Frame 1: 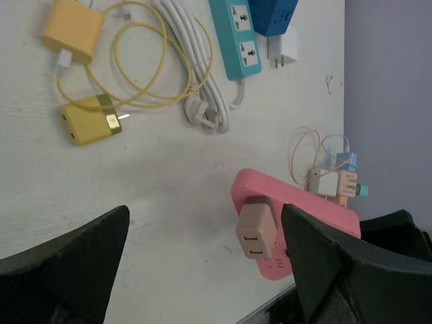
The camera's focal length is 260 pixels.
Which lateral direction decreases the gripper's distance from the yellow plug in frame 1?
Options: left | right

left

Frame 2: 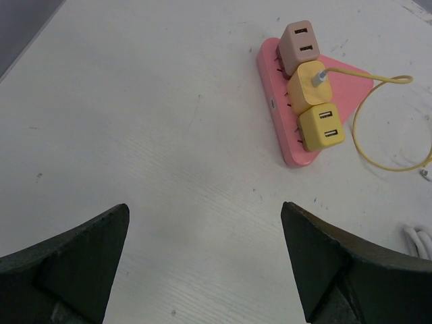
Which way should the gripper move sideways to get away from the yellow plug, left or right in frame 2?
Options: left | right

left

